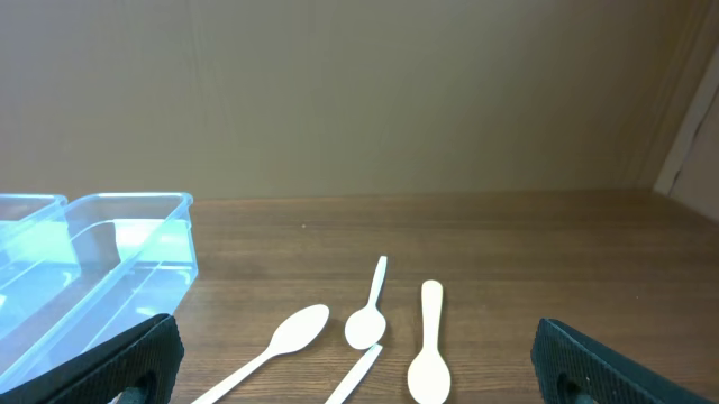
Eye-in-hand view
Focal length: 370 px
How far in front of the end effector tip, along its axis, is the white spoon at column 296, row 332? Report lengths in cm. 18.8 cm
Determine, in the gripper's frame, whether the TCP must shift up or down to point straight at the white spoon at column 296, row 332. Down
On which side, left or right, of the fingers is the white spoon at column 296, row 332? Left
